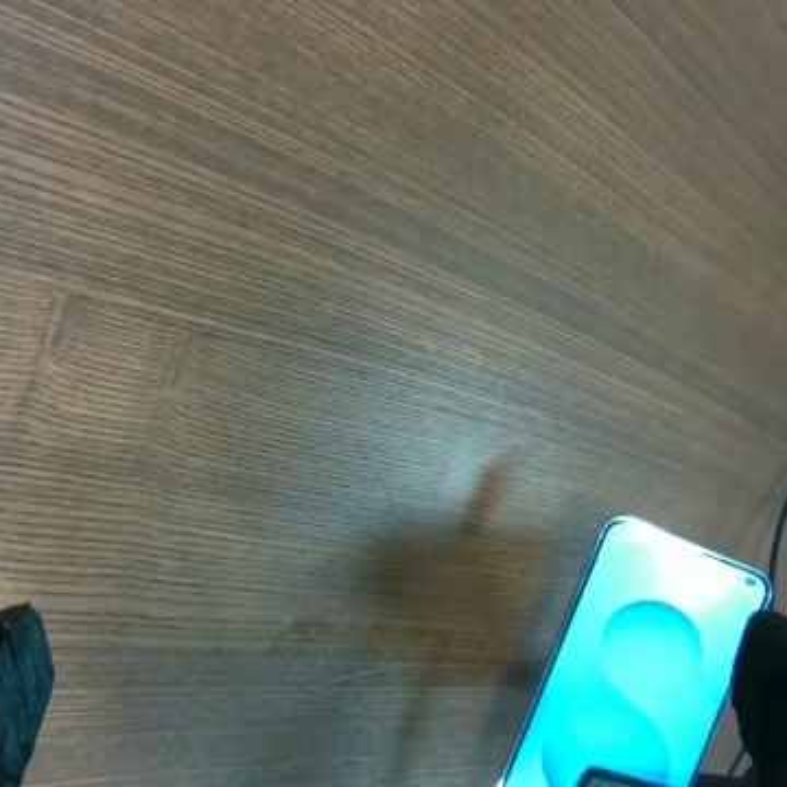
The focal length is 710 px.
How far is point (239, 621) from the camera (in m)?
0.246
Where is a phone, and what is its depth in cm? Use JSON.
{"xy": [632, 615], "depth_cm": 28.1}
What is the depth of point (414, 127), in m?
0.254
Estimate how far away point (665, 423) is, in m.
0.369
